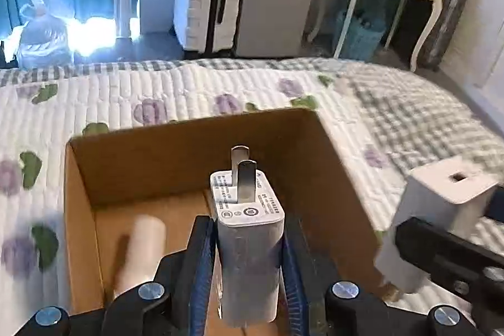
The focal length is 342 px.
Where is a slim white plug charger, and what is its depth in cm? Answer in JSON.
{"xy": [247, 249], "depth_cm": 10.9}
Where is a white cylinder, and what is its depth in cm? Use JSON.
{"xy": [142, 249], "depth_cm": 27.0}
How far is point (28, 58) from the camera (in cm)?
121.1
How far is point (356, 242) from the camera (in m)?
0.259
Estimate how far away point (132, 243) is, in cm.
27.5
